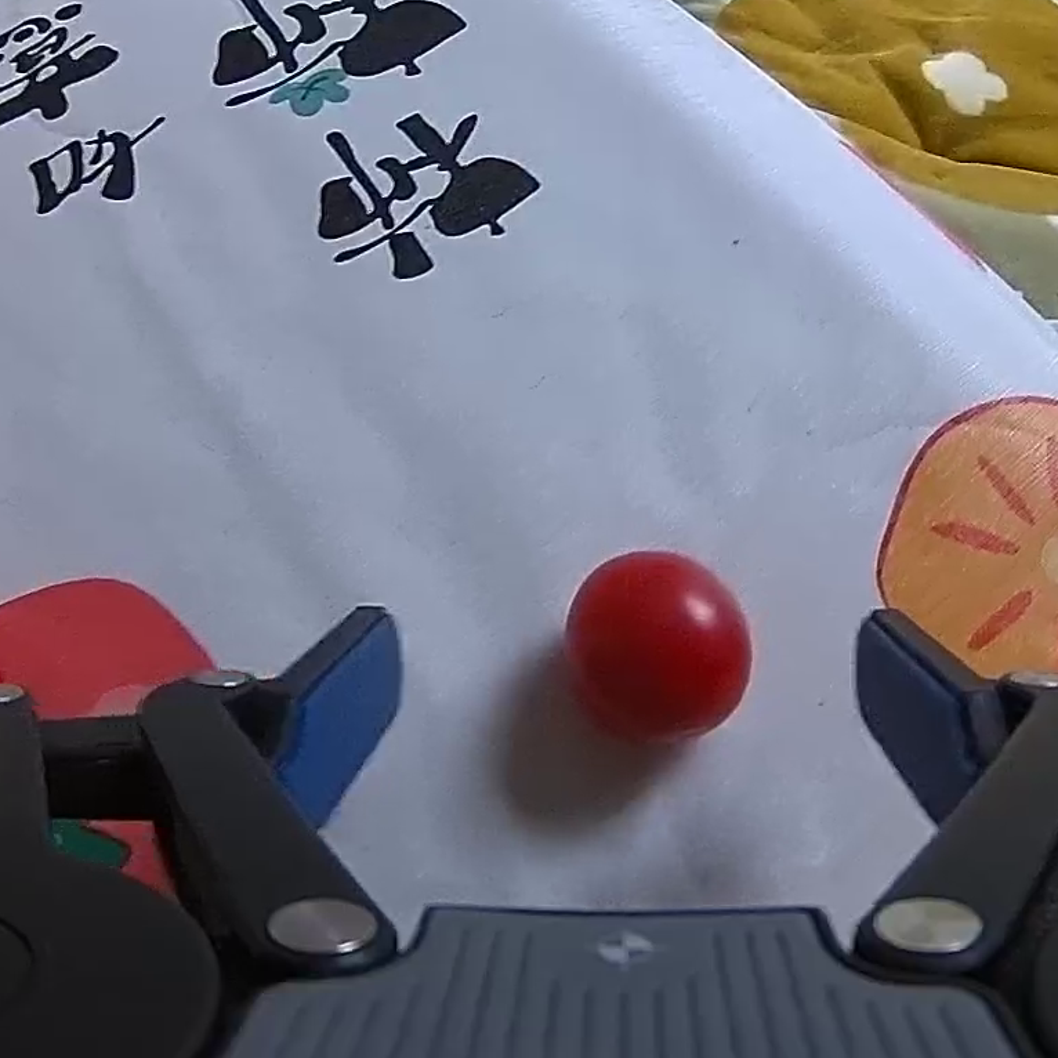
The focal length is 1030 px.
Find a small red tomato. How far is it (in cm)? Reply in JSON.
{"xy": [656, 641], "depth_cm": 16.6}
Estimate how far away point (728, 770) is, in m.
0.17
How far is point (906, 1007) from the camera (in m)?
0.05
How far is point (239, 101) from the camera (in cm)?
25.9
